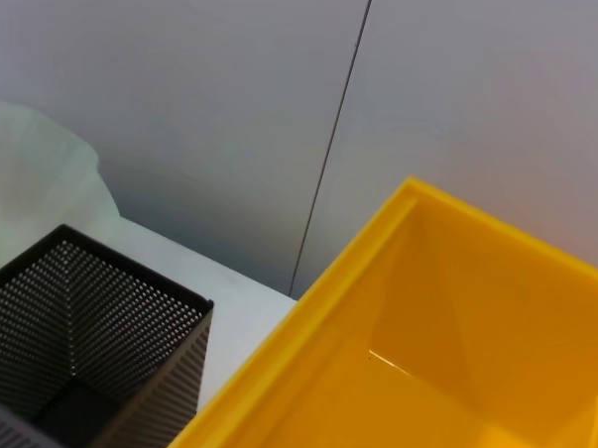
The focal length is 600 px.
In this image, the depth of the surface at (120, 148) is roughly 41.8 cm.
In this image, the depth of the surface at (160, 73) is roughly 36.7 cm.
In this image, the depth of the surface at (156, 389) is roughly 20.1 cm.
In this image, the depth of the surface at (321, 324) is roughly 21.8 cm.
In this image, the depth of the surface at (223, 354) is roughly 33.7 cm.
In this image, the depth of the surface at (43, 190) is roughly 36.6 cm.
